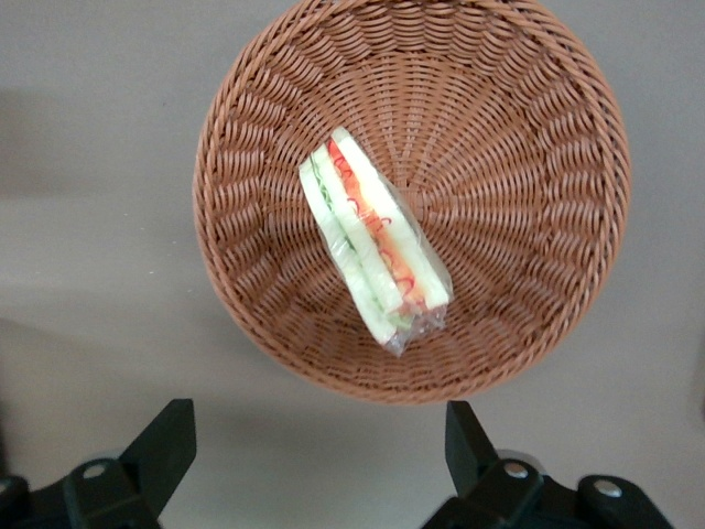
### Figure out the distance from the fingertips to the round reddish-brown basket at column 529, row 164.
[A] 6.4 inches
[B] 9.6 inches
[B] 9.6 inches

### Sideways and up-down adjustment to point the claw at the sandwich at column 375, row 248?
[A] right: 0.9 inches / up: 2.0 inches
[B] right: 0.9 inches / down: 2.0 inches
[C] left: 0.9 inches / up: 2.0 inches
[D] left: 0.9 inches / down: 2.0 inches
[A] right: 0.9 inches / up: 2.0 inches

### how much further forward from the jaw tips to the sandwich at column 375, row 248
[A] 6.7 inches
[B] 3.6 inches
[B] 3.6 inches

